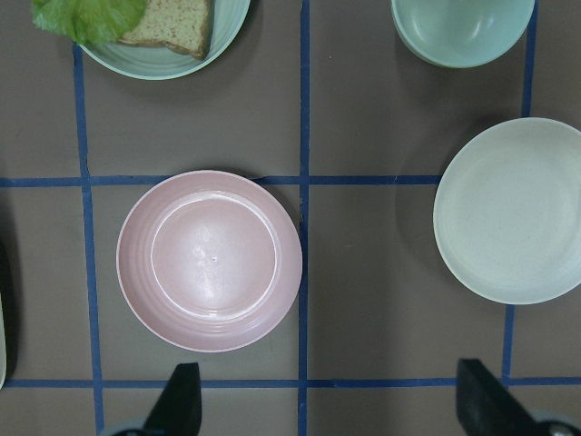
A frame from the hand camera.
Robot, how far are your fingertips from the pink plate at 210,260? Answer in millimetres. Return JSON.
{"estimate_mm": 341}
